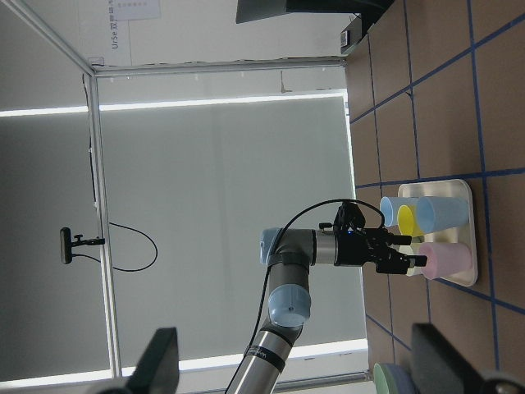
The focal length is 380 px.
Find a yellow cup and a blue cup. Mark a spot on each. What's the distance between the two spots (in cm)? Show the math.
Yellow cup: pixel (407, 222), depth ≈ 87.4 cm
Blue cup: pixel (438, 213), depth ≈ 73.9 cm
Difference in the image plane ≈ 2.7 cm
Depth difference = 87.4 − 73.9 = 13.5 cm
Total distance = √(difference in the image plane² + depth difference²) = √(2.7² + 13.5²) = 13.8 cm
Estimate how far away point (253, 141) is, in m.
2.499
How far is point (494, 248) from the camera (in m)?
0.702
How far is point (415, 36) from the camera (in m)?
0.908
